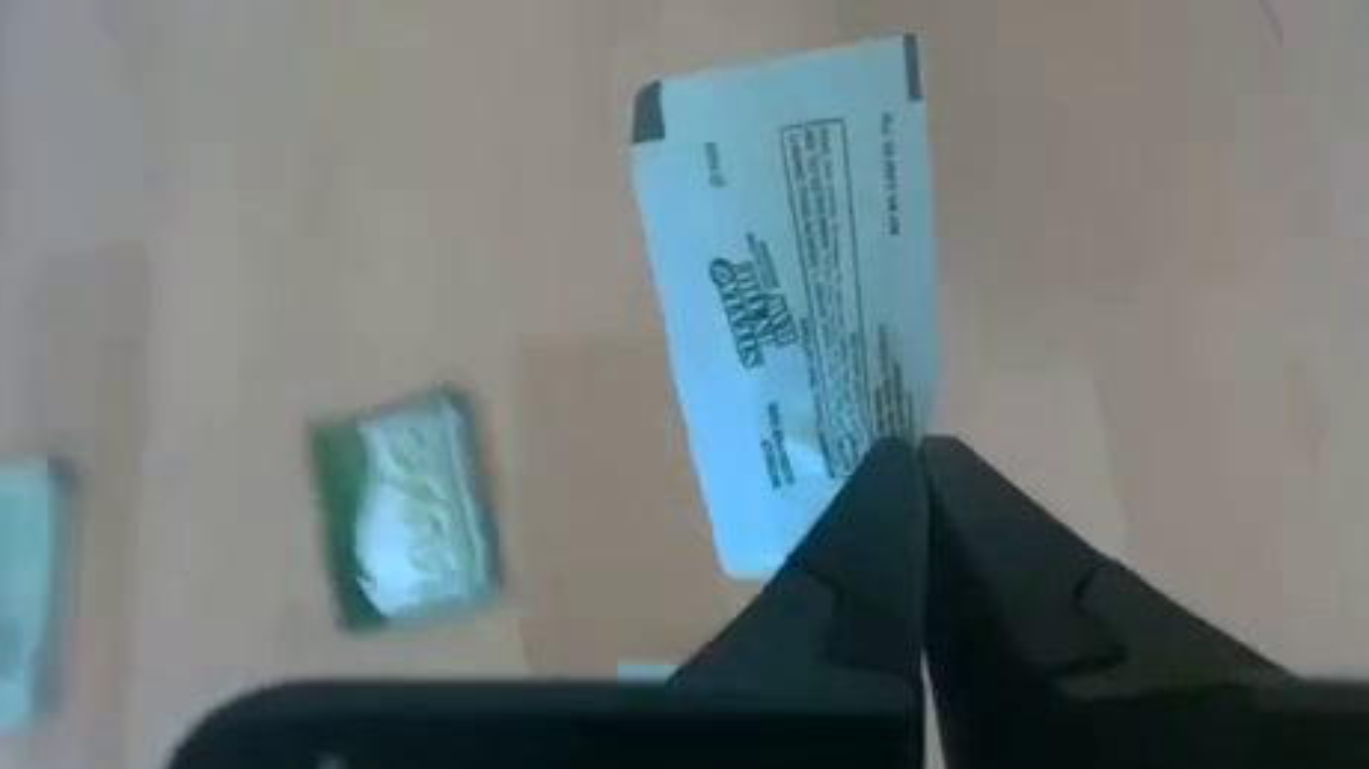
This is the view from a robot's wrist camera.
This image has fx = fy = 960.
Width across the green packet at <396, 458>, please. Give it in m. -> My estimate is 0.038 m.
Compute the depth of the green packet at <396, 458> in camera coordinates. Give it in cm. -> 23.4 cm or so.
